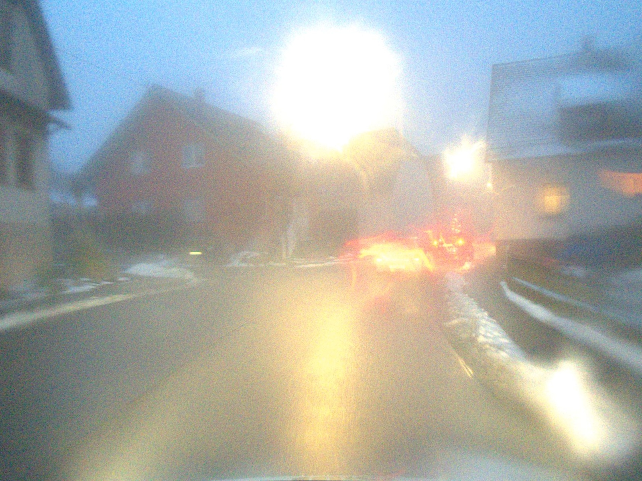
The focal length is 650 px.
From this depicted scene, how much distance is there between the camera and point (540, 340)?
9.36 m

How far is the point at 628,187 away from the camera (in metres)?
26.0

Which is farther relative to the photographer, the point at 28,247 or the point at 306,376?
the point at 28,247

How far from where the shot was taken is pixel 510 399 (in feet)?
20.4

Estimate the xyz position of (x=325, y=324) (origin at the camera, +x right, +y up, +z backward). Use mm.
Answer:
(81, -1429, -11594)

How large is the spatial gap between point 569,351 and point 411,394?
9.52 ft

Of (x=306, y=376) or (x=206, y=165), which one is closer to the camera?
(x=306, y=376)

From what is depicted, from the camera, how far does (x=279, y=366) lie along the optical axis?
7.66 meters

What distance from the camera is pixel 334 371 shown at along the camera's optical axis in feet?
24.3

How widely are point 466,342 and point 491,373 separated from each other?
235 cm

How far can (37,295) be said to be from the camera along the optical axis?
14682 mm

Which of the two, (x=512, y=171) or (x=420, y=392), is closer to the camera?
(x=420, y=392)

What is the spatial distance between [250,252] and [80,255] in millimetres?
11658

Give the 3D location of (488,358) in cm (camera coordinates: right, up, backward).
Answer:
(200, -134, -776)

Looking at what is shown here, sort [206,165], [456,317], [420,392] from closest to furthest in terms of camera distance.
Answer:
[420,392], [456,317], [206,165]

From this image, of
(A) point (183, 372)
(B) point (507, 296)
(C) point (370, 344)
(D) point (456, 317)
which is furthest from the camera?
(B) point (507, 296)

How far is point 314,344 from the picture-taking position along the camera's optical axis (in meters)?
9.27

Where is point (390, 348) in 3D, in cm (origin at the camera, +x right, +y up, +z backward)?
(96, -143, -899)

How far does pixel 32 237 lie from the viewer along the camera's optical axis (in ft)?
56.6

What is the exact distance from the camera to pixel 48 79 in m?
18.4

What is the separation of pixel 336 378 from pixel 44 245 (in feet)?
44.2

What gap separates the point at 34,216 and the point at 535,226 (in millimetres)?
19311

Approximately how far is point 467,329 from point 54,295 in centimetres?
1001
